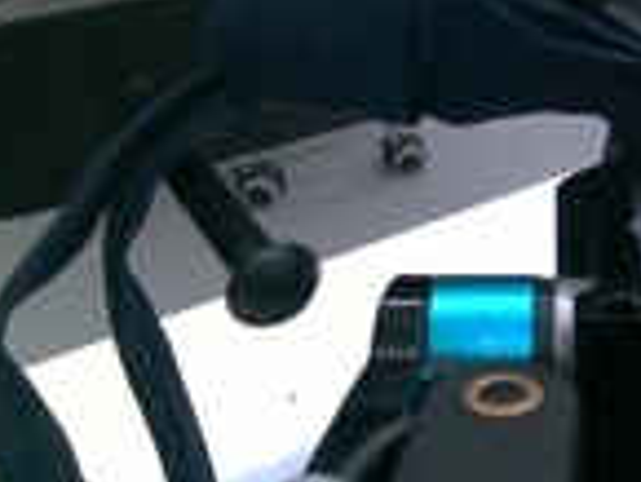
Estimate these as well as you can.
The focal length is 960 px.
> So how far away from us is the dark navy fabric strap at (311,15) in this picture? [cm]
That's 8.9 centimetres.
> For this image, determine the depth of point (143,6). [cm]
9.8 centimetres, roughly.
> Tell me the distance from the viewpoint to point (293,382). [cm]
It's about 33.1 centimetres away.
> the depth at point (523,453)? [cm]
It's about 6.2 centimetres away.
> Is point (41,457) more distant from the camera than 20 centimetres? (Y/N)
N
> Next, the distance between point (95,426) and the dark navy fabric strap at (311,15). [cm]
Just about 27.1 centimetres.
